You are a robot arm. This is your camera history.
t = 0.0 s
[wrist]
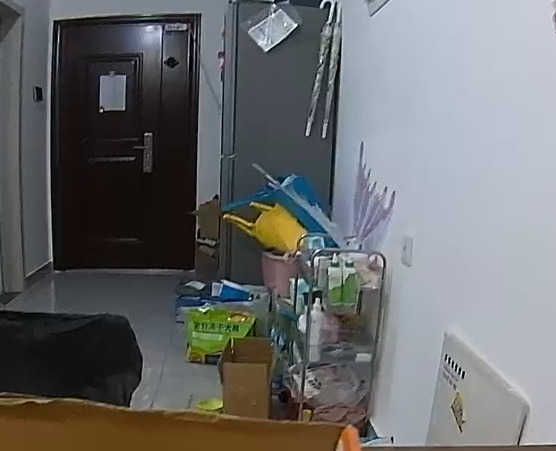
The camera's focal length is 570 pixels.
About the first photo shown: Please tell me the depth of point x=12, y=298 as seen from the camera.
Roughly 3.6m.

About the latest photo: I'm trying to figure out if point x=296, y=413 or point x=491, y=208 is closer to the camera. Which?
Point x=491, y=208.

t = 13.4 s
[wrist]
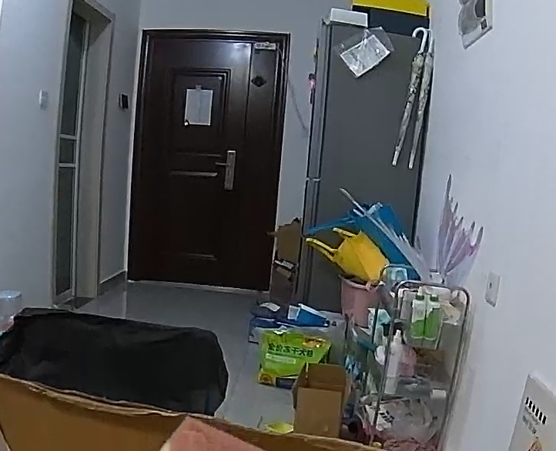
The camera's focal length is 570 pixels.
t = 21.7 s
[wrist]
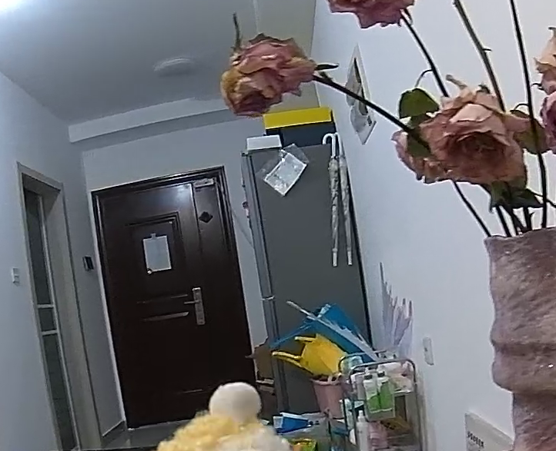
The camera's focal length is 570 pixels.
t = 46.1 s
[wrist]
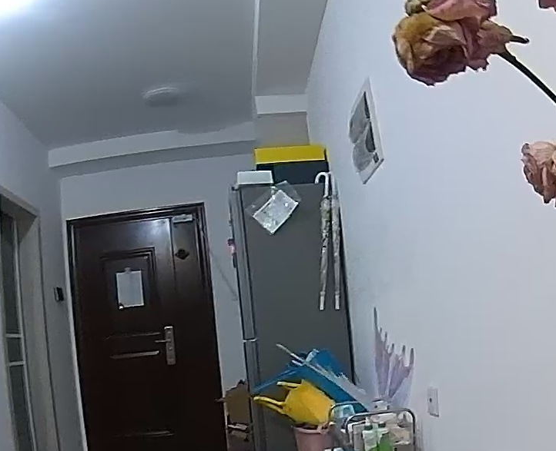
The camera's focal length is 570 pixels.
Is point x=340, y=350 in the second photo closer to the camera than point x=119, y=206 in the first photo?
Yes.

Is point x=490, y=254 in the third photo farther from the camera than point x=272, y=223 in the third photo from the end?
No.

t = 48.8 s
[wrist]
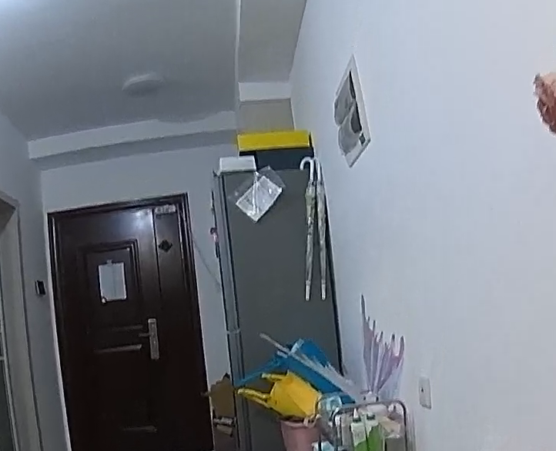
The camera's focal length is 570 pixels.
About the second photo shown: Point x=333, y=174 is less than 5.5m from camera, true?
Yes.

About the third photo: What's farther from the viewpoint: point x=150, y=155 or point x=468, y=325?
Point x=150, y=155.

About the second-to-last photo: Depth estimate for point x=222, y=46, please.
Roughly 3.5m.

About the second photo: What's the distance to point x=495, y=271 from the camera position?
Roughly 1.6m.

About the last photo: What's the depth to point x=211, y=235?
Roughly 4.7m.

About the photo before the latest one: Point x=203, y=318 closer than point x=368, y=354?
No.

